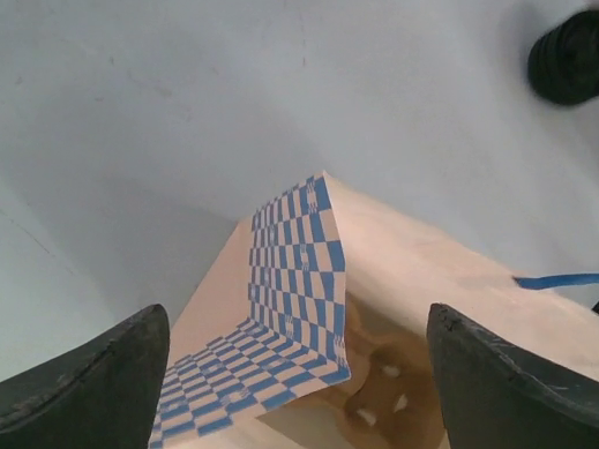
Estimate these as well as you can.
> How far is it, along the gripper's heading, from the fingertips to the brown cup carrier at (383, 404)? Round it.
Measured along the approach axis, the fingertips are short of the brown cup carrier at (383, 404) by 4 inches.
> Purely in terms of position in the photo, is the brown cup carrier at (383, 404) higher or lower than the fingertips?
The brown cup carrier at (383, 404) is lower in the photo.
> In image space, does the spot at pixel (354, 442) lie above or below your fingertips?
The spot at pixel (354, 442) appears below the fingertips in the picture.
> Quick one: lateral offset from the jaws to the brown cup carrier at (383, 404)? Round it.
For the fingers to line up with the brown cup carrier at (383, 404), the hand should shift 3 inches to the right.
